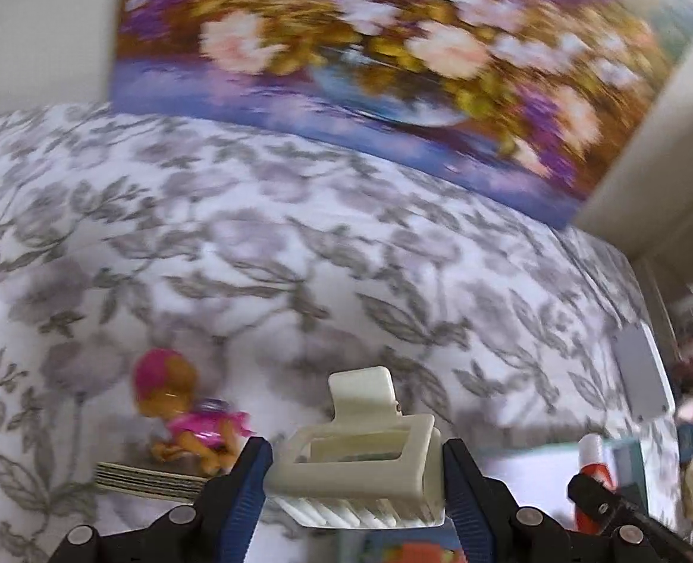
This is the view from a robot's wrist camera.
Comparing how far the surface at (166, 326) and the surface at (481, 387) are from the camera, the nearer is the surface at (166, 326).
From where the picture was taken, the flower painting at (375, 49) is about 30.6 cm away.
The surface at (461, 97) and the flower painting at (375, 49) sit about 9.9 cm from each other.
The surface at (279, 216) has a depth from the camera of 29.9 cm.
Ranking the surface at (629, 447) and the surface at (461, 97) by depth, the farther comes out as the surface at (461, 97).
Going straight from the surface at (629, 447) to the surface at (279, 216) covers 38.8 cm.
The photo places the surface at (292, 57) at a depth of 31.5 cm.
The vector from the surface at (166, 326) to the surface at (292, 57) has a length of 27.8 cm.
